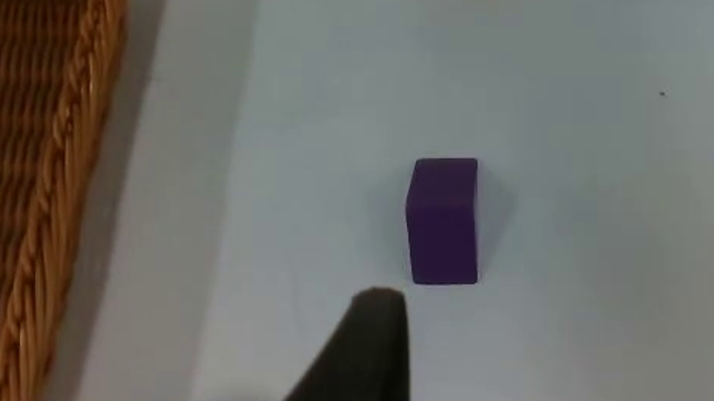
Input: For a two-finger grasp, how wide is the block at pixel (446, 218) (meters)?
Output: 0.028 m.
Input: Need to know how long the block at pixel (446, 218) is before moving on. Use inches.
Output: 2.3 in.
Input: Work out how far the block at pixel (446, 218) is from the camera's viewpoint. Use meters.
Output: 0.387 m.
